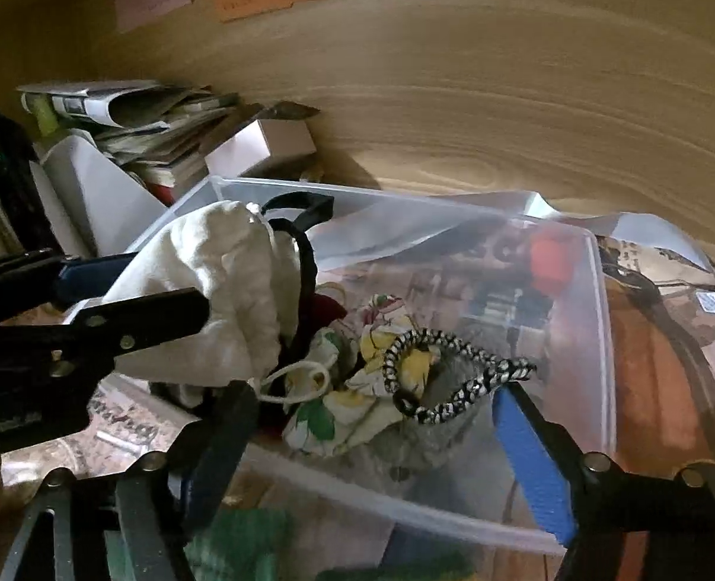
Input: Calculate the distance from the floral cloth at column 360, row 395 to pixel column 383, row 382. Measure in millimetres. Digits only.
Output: 12
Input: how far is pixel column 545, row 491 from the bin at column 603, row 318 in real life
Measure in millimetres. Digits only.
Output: 90
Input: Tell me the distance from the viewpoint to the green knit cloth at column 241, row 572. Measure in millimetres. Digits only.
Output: 123
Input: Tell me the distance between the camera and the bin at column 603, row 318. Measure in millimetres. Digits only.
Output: 128
